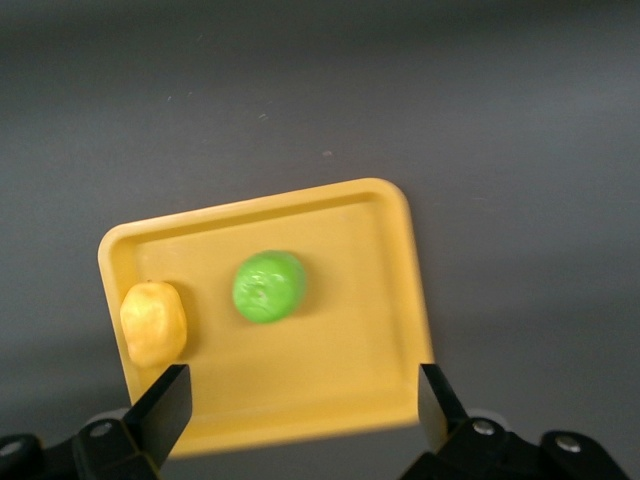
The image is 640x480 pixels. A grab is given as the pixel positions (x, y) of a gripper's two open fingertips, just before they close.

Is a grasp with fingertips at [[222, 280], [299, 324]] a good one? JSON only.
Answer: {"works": true}

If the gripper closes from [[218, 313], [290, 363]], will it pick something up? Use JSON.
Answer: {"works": false, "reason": "misses"}

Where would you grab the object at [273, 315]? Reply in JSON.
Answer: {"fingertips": [[235, 257], [303, 311]]}

